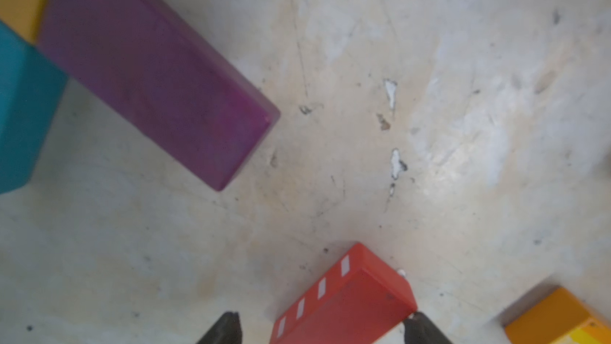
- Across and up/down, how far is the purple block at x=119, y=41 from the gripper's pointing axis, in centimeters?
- 5 cm to the left and 9 cm up
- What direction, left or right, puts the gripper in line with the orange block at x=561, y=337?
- right
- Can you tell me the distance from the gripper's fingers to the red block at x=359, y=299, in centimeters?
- around 2 cm
